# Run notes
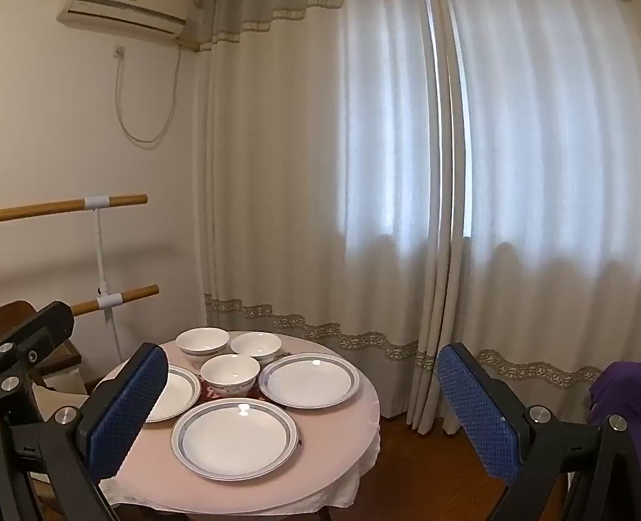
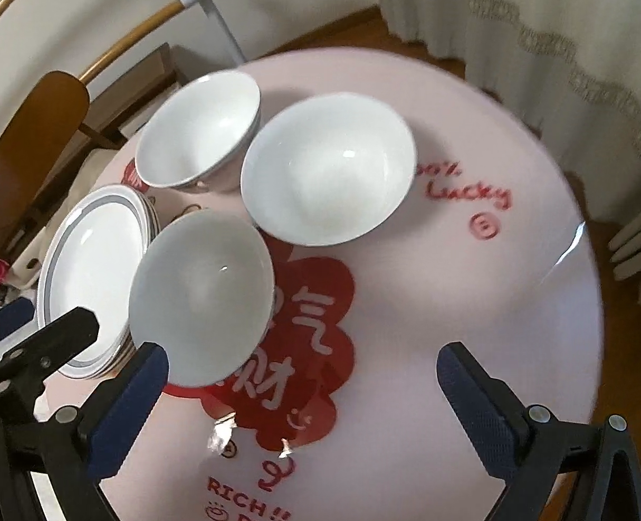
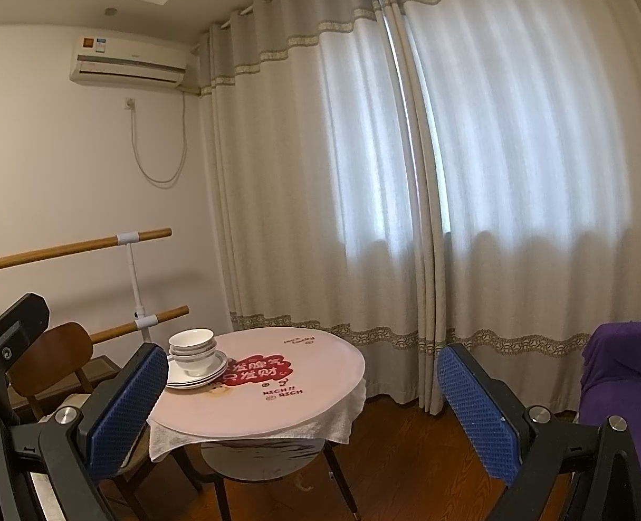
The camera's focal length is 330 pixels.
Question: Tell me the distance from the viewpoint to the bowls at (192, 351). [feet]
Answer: Roughly 2.4ft.

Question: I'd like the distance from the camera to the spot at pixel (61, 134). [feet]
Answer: Roughly 4.6ft.

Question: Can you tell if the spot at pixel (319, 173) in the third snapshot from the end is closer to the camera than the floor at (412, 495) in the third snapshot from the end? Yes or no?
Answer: No.

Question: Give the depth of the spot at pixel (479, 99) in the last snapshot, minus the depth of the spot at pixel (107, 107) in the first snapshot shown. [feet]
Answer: -0.8ft.

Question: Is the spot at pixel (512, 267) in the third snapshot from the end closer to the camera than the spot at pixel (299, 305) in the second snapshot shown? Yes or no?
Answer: No.

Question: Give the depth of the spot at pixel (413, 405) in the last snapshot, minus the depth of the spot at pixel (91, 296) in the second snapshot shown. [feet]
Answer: 4.4ft.

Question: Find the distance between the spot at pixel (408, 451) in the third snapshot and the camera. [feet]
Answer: Roughly 4.1ft.

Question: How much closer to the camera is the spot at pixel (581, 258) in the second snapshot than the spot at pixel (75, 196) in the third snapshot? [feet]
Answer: 4.4ft.

